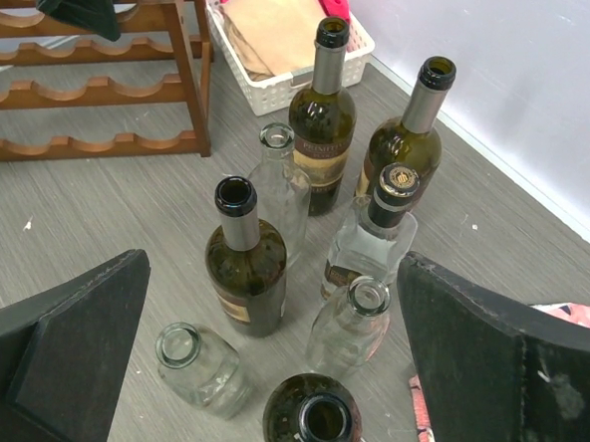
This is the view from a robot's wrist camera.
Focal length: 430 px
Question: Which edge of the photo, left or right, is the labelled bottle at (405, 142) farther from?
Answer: left

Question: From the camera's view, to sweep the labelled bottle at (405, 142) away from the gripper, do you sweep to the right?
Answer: yes

